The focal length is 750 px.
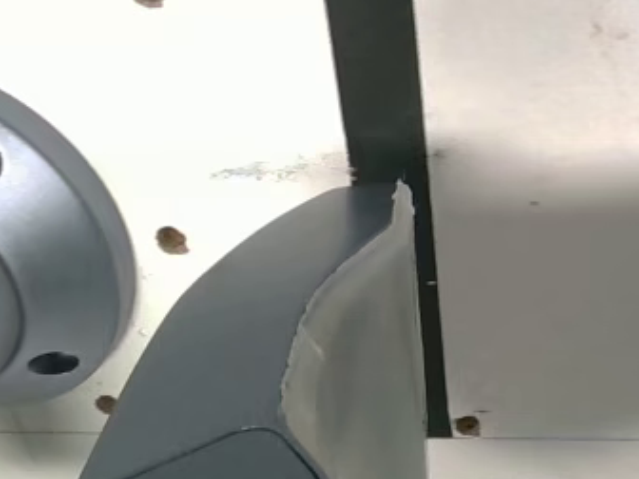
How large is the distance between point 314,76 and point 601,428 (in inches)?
5.27

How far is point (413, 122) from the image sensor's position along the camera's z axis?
0.179m

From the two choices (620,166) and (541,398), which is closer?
(620,166)

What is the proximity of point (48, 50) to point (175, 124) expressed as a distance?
0.113ft

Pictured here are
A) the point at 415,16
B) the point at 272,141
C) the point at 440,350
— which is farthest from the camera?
the point at 440,350

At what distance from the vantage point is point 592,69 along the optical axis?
0.540 ft

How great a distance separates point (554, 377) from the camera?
0.685 ft

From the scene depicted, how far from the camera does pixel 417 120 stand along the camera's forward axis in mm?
179

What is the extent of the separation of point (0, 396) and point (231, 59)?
12.4 cm

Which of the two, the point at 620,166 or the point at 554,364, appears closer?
the point at 620,166

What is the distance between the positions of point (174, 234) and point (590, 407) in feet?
0.427

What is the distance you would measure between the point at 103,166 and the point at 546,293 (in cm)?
12.2

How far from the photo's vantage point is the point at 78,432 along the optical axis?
25.6 centimetres

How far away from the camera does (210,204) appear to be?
0.201 m

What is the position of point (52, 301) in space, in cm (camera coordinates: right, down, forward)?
(-7.0, 1.7, 20.6)

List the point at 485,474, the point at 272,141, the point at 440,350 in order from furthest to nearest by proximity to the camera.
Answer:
the point at 485,474 > the point at 440,350 > the point at 272,141

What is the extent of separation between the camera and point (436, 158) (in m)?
0.183

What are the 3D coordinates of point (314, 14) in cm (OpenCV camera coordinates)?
(-0.1, -5.1, 17.1)

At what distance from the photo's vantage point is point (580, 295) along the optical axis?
0.194 m

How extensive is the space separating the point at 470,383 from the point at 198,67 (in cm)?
11.6

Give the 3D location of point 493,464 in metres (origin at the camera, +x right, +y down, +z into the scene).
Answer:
(0.055, 0.072, 0.230)

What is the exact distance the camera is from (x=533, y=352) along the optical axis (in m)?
0.206
